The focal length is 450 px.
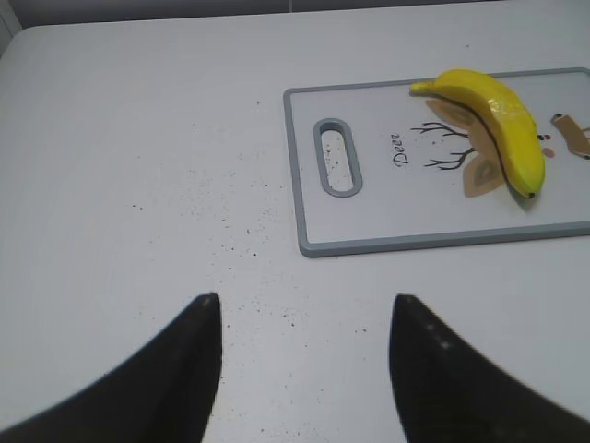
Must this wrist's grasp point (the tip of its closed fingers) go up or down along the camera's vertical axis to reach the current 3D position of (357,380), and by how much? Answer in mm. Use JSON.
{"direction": "down", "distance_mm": 92}

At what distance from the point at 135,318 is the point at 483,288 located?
0.28 m

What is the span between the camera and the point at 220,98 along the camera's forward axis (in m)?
0.53

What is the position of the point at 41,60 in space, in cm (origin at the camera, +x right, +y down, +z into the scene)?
(-32.8, -18.8, 58.3)

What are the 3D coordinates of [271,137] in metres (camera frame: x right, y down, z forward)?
(-0.029, -0.076, 0.485)

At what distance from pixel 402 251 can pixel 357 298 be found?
62 millimetres

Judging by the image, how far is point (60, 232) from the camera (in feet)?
1.37

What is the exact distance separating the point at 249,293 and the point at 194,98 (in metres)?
0.27

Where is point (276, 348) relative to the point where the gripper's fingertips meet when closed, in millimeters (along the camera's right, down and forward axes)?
(-19, 74, 226)

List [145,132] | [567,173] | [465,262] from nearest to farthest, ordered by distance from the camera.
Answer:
[465,262] < [567,173] < [145,132]

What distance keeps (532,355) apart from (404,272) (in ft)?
0.36

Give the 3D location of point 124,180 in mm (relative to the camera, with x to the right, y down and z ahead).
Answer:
(-173, -28, 453)

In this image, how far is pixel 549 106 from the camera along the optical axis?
49.4 cm

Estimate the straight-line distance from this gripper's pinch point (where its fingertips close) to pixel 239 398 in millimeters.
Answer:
233

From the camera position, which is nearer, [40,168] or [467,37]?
[40,168]

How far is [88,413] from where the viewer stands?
0.220 feet

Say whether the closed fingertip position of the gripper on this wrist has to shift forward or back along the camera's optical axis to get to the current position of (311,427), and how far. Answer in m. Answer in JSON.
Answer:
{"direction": "forward", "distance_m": 0.191}

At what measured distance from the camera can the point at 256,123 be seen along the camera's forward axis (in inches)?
19.69

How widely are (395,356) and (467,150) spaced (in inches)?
15.24

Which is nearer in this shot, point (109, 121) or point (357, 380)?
point (357, 380)

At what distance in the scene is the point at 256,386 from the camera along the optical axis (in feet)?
1.08

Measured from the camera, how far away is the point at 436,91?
501mm

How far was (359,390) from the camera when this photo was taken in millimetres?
325

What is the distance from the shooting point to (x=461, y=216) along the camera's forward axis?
41.0 centimetres

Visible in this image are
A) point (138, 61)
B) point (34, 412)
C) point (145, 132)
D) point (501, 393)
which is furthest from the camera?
point (138, 61)

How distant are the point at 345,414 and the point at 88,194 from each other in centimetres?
31.1
